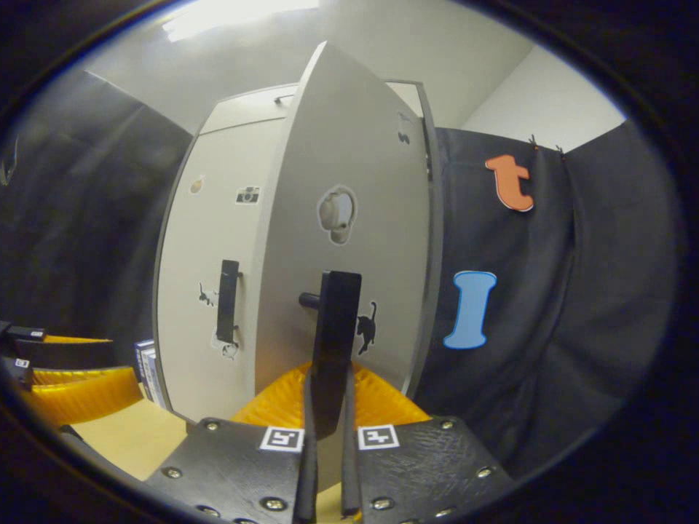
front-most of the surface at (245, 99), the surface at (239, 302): the surface at (239, 302)
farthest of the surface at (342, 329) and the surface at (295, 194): the surface at (295, 194)
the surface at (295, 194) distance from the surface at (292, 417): 15.8 centimetres
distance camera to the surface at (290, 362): 15.1 centimetres
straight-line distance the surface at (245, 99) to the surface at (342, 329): 65.2 centimetres
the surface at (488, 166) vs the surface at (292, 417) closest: the surface at (292, 417)
